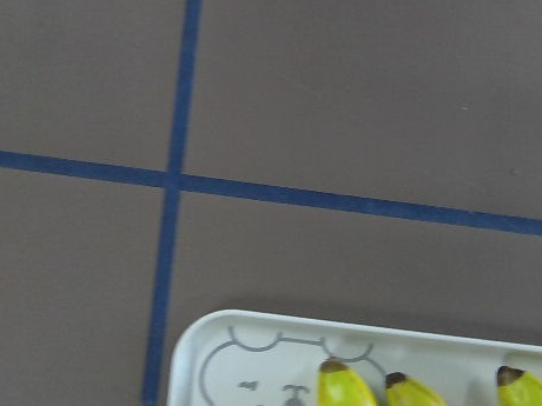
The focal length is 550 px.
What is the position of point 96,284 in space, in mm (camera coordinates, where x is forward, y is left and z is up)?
(331, 104, -49)

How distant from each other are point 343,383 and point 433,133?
15.9cm

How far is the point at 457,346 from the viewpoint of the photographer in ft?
1.063

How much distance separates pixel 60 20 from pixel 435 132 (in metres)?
0.240

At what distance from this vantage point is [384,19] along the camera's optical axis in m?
0.343

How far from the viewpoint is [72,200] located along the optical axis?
335 millimetres

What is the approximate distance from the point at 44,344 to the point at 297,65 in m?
0.226

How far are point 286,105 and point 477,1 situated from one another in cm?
13.8

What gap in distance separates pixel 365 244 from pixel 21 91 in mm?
229

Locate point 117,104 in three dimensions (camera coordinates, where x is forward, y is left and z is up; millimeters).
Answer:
(340, 93, 60)

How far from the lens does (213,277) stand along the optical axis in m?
0.330

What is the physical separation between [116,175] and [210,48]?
3.81 inches

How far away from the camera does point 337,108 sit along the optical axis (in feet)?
1.110

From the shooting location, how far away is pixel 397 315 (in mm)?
328

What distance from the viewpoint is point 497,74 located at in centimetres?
33.9

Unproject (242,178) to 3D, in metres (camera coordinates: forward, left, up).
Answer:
(0.335, 0.017, 0.015)

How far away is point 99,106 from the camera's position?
34.0 cm

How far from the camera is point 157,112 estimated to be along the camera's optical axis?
33.9 centimetres
